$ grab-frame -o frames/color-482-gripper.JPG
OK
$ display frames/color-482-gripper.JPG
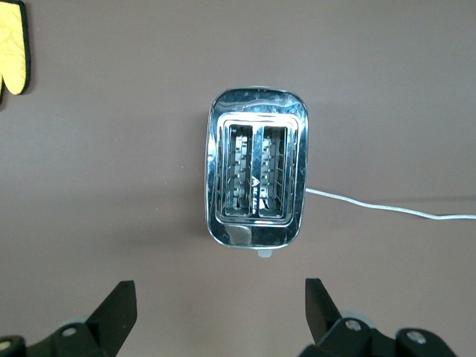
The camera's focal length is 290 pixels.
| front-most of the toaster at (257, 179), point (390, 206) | The toaster at (257, 179) |
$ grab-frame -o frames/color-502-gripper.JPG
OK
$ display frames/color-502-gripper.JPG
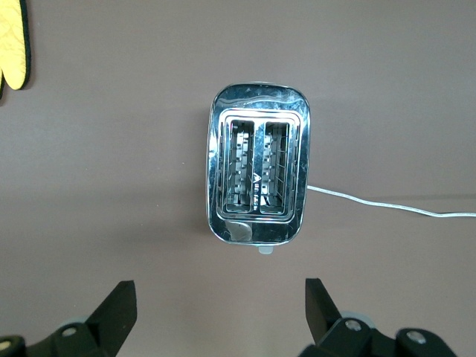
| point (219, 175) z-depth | 43.9 cm |
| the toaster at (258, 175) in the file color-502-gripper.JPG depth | 44.5 cm |
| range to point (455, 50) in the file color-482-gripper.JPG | 59.2 cm |
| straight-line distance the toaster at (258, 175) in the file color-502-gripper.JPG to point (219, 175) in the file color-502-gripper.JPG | 6.1 cm |
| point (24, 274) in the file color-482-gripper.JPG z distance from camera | 65.1 cm |
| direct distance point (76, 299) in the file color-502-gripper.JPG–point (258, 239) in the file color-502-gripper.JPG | 49.3 cm |
